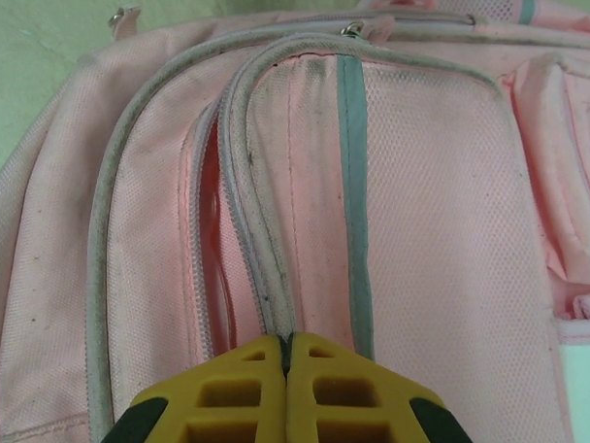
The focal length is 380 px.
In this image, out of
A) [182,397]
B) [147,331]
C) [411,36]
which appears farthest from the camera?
[411,36]

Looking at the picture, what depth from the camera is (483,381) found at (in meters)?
0.14

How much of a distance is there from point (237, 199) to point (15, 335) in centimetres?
8.0

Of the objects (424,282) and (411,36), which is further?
(411,36)

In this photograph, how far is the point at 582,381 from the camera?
0.17m

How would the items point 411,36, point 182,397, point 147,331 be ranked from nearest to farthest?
point 182,397 → point 147,331 → point 411,36

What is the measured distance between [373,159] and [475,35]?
0.11 metres

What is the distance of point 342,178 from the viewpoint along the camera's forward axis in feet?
0.41

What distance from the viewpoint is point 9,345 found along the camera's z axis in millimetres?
113

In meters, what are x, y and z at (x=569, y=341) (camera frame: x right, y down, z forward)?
(0.119, 0.052, 0.168)

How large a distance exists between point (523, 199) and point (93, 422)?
17.3 centimetres

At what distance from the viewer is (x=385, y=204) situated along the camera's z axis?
0.450 ft

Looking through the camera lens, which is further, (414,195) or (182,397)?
(414,195)

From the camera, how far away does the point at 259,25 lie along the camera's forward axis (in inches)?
5.92

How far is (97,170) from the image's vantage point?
0.415 feet

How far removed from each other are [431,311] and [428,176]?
50 millimetres

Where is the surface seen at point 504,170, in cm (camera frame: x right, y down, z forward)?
(8.7, -2.1, 16.0)

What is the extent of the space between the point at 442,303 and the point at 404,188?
1.76 inches

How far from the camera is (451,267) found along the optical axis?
14.7cm

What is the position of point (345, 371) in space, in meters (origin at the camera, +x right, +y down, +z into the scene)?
(0.010, 0.028, 0.073)

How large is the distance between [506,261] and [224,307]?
0.11 metres

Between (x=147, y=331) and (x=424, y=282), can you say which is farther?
(x=424, y=282)

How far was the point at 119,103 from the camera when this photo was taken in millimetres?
130
